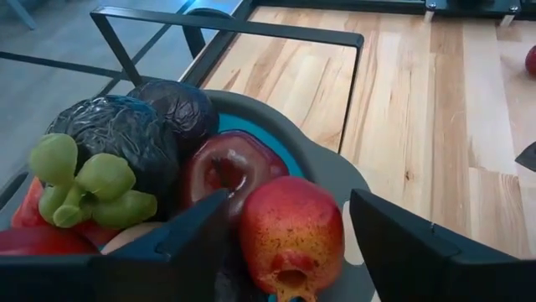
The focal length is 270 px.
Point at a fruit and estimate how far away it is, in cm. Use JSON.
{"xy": [291, 221], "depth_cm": 9.7}
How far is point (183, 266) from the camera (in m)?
0.061
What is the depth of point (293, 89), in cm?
38.6
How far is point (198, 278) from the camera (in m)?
0.070
